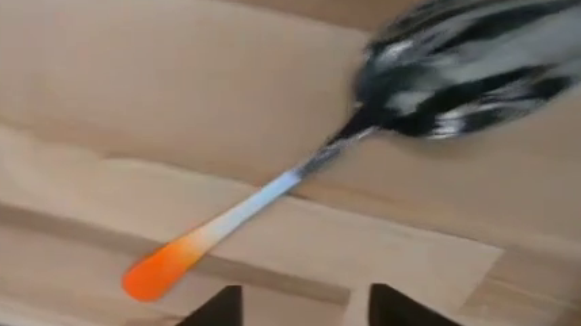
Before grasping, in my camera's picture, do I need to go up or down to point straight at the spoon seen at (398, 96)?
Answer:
up
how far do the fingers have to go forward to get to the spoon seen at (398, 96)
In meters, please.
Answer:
approx. 0.025 meters
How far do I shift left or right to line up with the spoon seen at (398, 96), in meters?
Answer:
0.024 meters to the right
